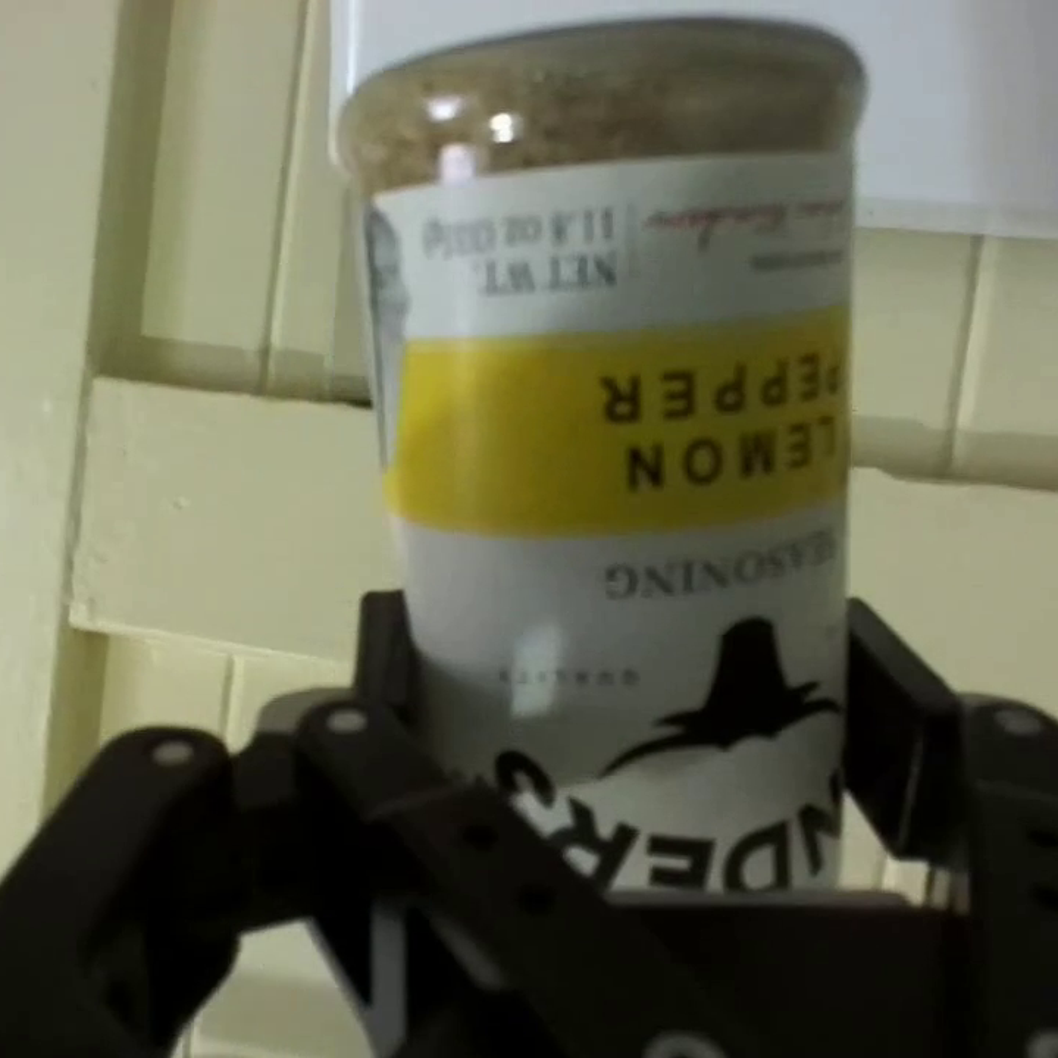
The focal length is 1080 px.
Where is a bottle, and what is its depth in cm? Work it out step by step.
Location: (612, 587)
Edges: (379, 445), (849, 460)
Size in the image = √((849 - 379)² + (460 - 445)²) = 470 px
Actual size ≈ 6.0 cm
Depth = focal length · actual size / size in the image = 1080 · 6.0 / 470 = 13.8 cm
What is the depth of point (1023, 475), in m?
0.362
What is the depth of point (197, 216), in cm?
42.0
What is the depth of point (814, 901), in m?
0.095
